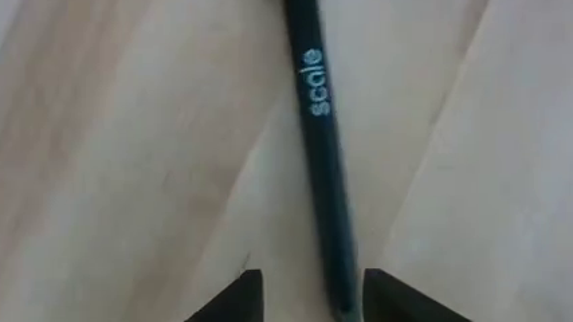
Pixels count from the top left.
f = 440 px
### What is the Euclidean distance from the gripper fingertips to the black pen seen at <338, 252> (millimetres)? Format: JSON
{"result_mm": 12}

